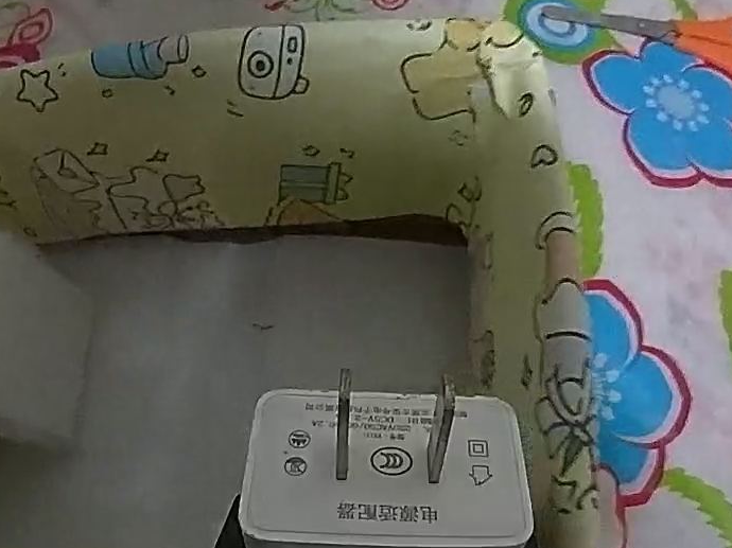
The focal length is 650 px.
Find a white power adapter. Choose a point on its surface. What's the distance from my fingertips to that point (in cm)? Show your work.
Where the fingertips would meet: at (380, 527), depth ≈ 12.9 cm
White power adapter: at (382, 510), depth ≈ 8.5 cm
Ahead = object depth − fingertip depth = 8.5 − 12.9 = -4.4 cm
Right of the fingertips ≈ 0.0 cm
Down from the fingertips ≈ -1.5 cm
Distance = √(ahead² + right² + down²) = √((-4.4)² + 0.0² + (-1.5)²) = 4.6 cm
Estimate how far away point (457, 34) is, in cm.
14.2
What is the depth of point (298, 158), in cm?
17.9
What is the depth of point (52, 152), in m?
0.169
